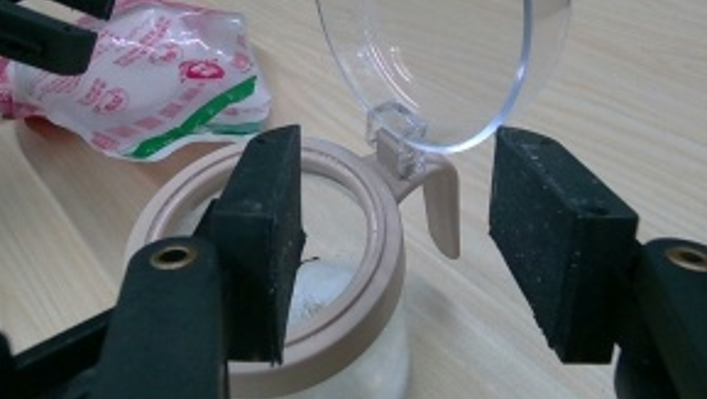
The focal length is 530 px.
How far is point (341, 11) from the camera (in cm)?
16.3
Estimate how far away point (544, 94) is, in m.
0.319
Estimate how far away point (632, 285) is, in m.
0.070
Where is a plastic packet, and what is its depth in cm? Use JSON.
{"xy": [170, 91], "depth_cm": 28.6}
